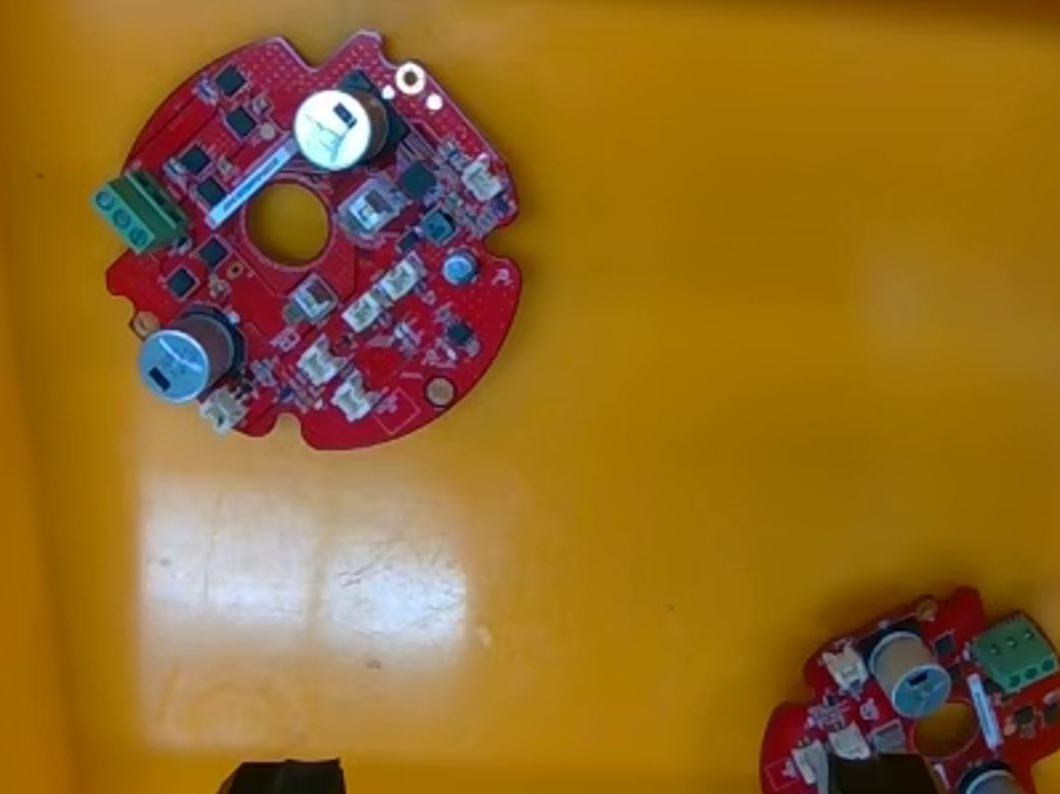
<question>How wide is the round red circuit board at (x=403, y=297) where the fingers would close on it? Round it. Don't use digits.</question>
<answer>Four inches</answer>
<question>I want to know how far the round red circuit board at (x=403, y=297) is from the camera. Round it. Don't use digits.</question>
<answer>Nine inches</answer>
